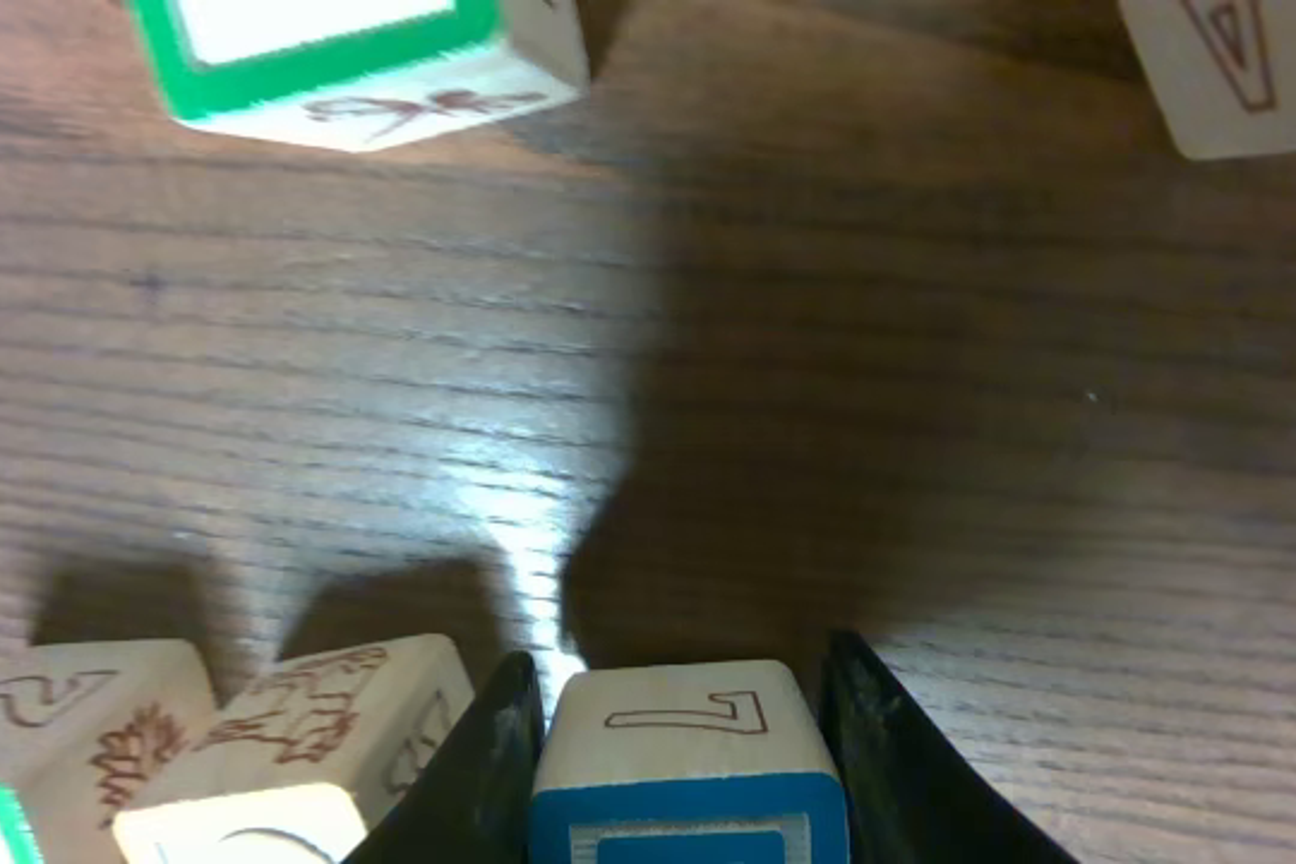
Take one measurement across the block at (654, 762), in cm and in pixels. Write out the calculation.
True size ~ 2.9 cm
Opposite edges: (541, 762), (831, 762)
Apparent size = 831 - 541 = 290 px
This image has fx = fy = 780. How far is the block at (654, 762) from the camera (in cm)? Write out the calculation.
Distance from the camera = focal length * true size / apparent size = 780 * 2.9 / 290 = 7.8 cm
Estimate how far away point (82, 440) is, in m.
0.107
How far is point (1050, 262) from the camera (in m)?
0.087
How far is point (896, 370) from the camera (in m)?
0.092
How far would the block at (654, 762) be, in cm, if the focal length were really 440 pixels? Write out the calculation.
Distance from the camera = focal length * true size / apparent size = 440 * 2.9 / 290 = 4.4 cm
